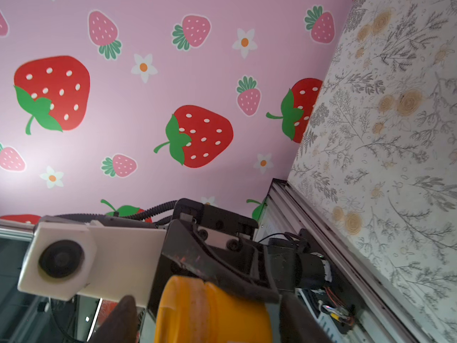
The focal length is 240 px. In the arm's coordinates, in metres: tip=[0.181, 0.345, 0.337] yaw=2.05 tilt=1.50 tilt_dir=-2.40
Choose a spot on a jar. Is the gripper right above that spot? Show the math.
Jar: at (213, 333)
Going straight down, the gripper lands at: (207, 310)
Gap right in the image: about 0.015 m
Gap up in the image: about -0.011 m
Image right, in the arm's axes = (cos(yaw), sin(yaw)) = (cos(2.05), sin(2.05)) = (-0.461, 0.887)
Image up, in the arm's axes = (-sin(yaw), cos(yaw)) = (-0.887, -0.461)
Move = gap right * image right + gap up * image up = 0.015 * (-0.461, 0.887) + (-0.011) * (-0.887, -0.461) = (0.003, 0.018) m
Goal = tip + move = (0.181, 0.345) + (0.003, 0.018) = (0.184, 0.363) m
Distance to move = sqrt(0.003^2 + 0.018^2) = 0.018 m
Lined up (within 0.02 m)? 0.018 < 0.02, so yes
